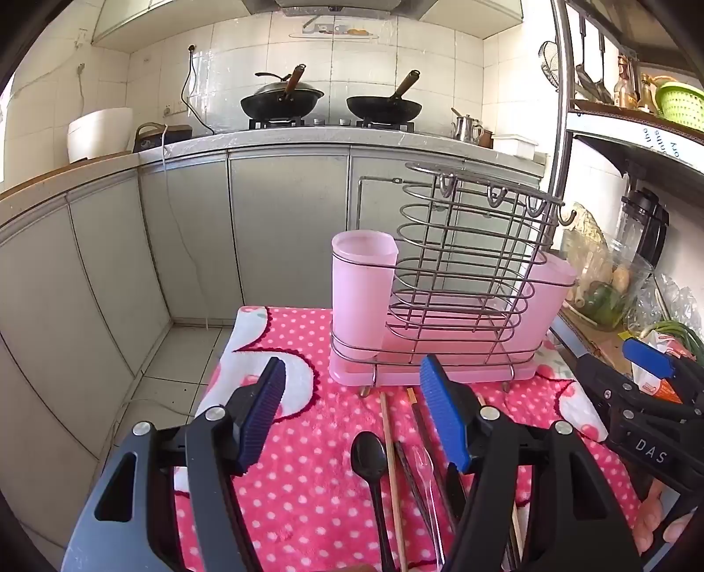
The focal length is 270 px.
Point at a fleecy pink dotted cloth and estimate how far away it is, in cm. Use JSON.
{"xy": [306, 509], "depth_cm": 17.5}
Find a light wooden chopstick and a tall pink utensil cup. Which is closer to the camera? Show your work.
Light wooden chopstick: pixel (385, 406), depth ≈ 27.5 cm
Tall pink utensil cup: pixel (360, 288), depth ≈ 24.0 cm
Depths: 24.0 < 27.5
Closer: tall pink utensil cup
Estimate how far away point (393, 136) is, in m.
0.740
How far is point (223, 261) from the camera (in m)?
0.906
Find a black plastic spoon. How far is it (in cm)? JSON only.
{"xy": [370, 463], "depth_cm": 21.2}
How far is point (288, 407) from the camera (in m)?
0.274
